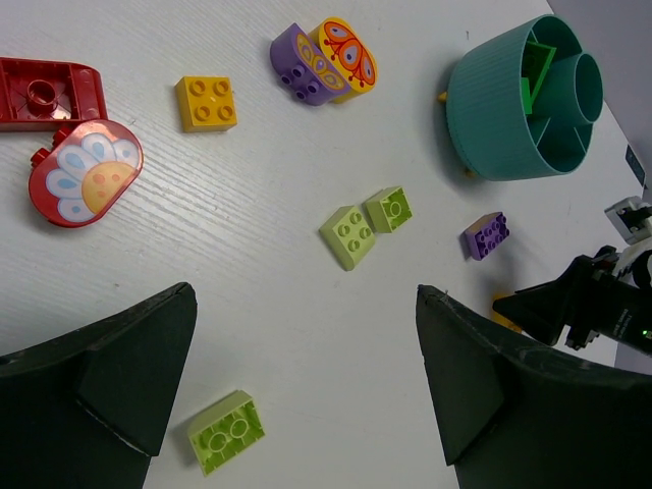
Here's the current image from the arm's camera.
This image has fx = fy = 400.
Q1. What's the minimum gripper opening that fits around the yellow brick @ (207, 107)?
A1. about 3.5cm

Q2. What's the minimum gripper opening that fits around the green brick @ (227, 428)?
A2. about 4.6cm

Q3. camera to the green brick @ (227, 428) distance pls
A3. about 26.7cm

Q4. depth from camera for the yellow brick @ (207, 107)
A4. about 25.6cm

